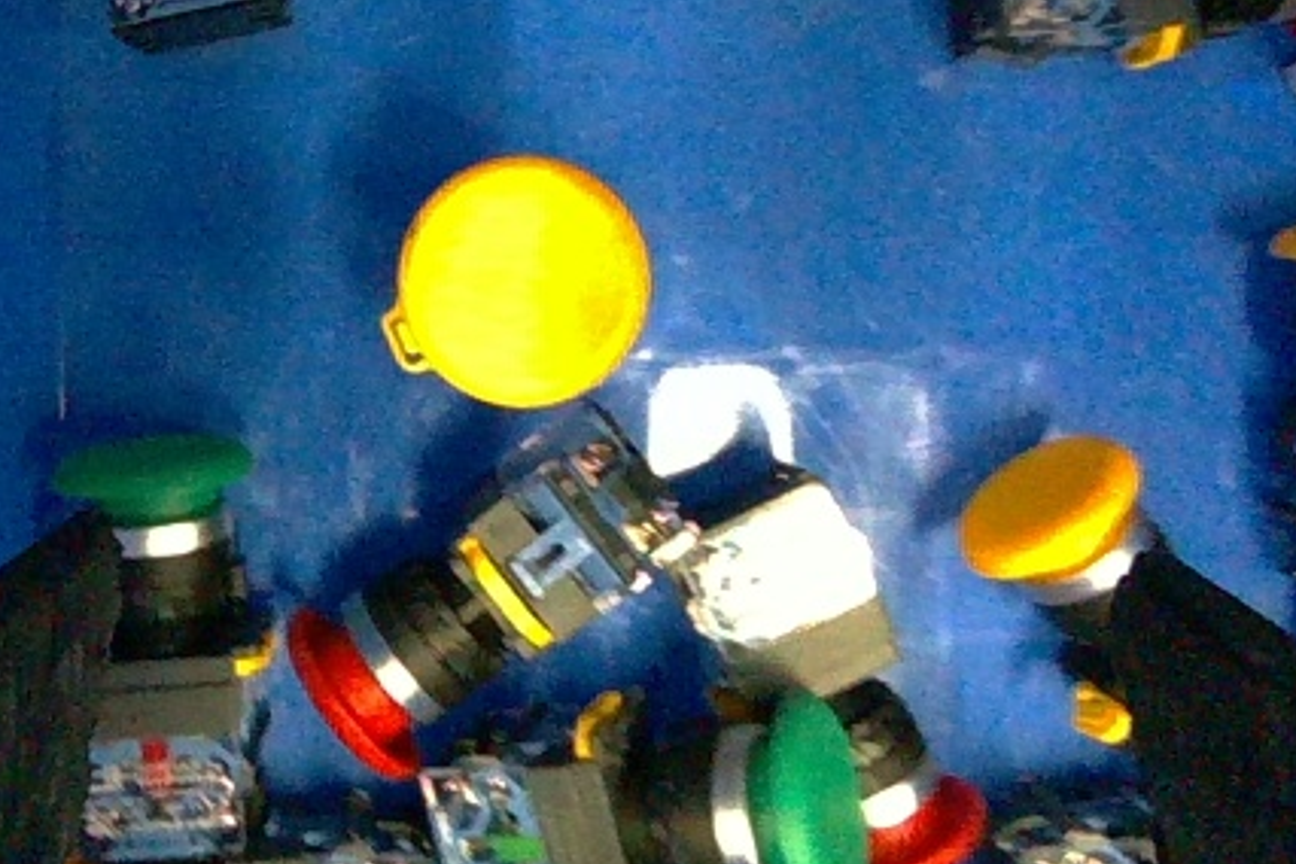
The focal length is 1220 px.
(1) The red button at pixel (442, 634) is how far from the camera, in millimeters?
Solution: 221
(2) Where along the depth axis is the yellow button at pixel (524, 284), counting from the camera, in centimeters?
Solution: 18.1
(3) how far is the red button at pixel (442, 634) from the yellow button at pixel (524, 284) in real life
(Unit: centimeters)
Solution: 7.7
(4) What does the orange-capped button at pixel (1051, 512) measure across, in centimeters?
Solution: 3.6
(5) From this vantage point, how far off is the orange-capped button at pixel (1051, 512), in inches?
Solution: 9.0
